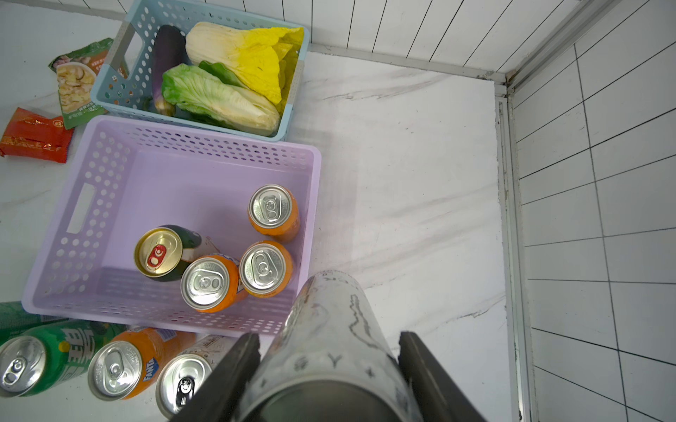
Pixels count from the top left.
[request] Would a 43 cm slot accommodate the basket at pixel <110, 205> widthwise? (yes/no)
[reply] yes
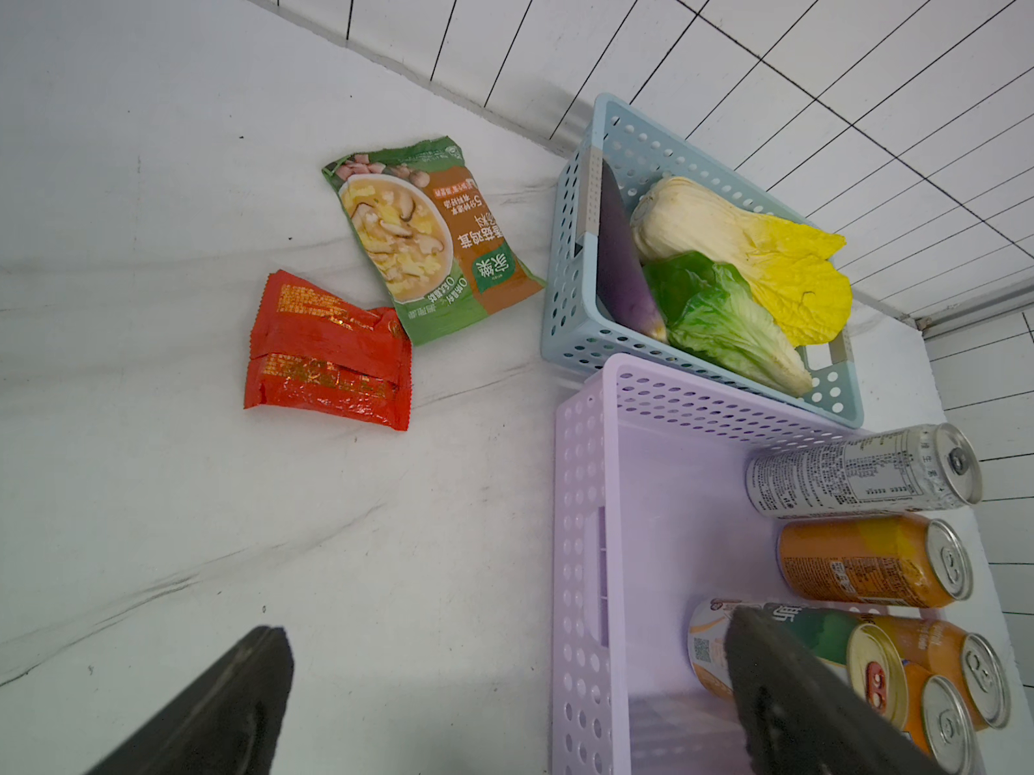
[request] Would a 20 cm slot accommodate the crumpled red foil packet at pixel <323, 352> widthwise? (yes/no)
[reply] yes
